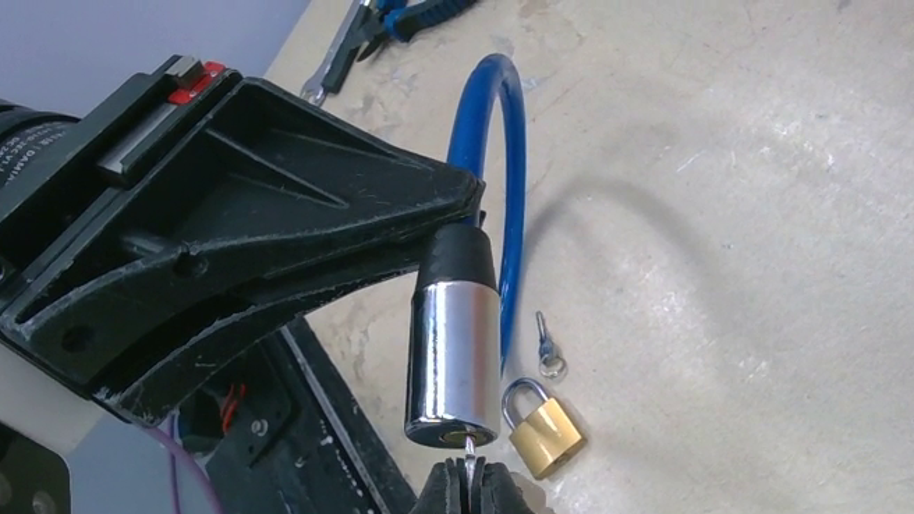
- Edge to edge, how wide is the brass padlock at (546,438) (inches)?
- 1.4 in
